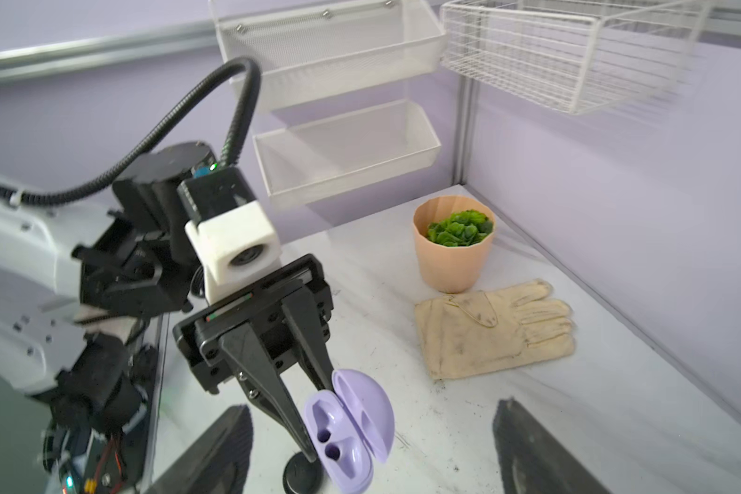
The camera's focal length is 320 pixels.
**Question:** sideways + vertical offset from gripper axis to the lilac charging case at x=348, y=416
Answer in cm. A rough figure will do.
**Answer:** The gripper should go 1 cm to the left and 6 cm down.

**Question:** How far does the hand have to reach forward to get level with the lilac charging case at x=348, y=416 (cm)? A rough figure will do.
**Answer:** It's 4 cm.

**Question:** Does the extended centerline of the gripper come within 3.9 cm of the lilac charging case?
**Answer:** No.

